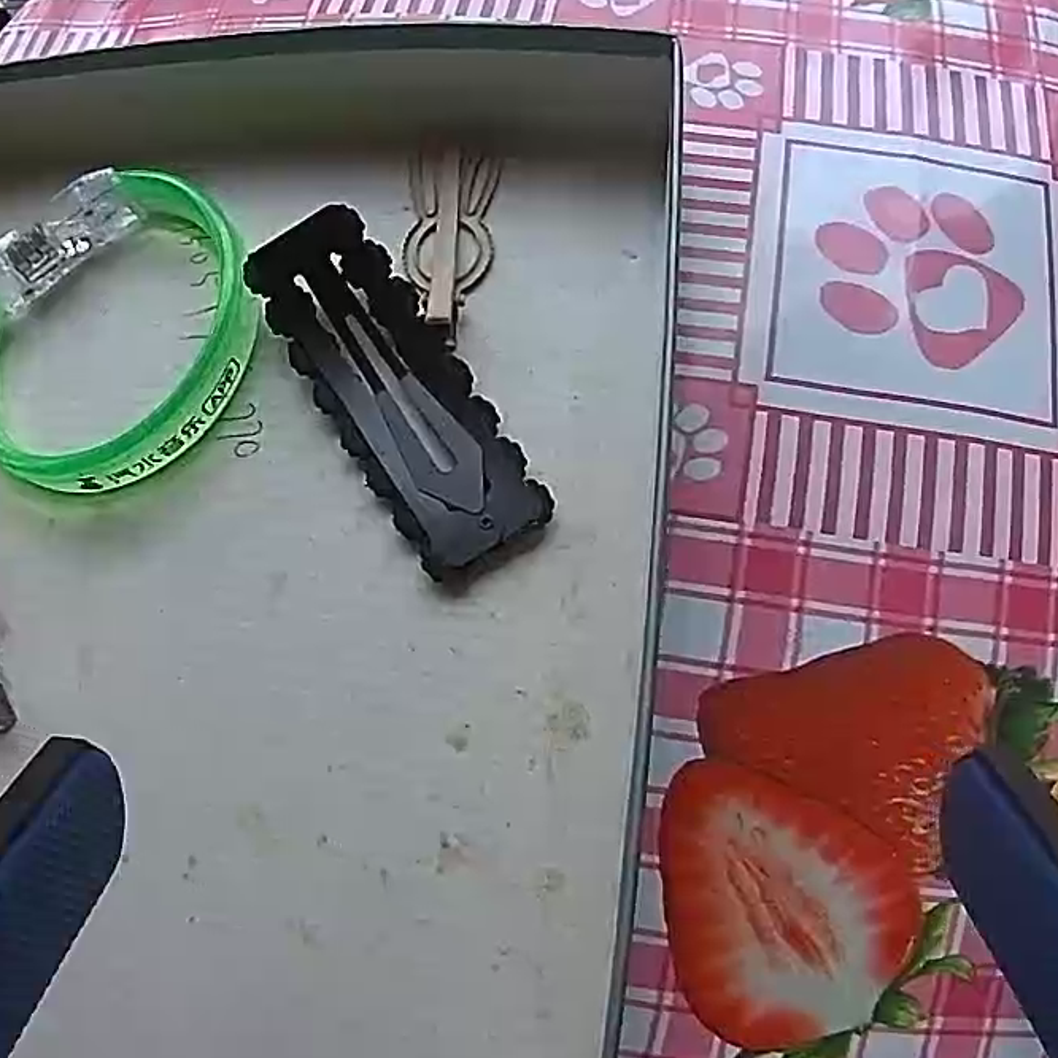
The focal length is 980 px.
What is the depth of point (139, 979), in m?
0.168
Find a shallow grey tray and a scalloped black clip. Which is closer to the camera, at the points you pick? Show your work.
Shallow grey tray: at (281, 893), depth ≈ 17.2 cm
Scalloped black clip: at (401, 393), depth ≈ 19.6 cm
Compare the depths: 17.2 < 19.6
Closer: shallow grey tray
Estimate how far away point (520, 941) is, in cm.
16.6
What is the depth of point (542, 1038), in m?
0.160
